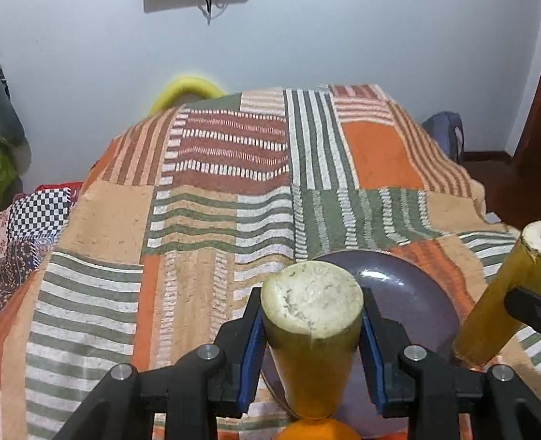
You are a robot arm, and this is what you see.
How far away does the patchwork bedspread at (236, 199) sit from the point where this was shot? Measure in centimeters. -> Somewhere near 40.6 cm.
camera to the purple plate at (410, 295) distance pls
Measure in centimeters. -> The purple plate at (410, 295) sits about 27.2 cm away.
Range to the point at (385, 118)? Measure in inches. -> Around 21.7 in.
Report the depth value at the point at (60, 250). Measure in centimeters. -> Looks like 29.2 cm.
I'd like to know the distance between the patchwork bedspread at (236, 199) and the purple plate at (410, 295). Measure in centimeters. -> 25.4 cm
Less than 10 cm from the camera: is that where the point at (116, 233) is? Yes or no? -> no
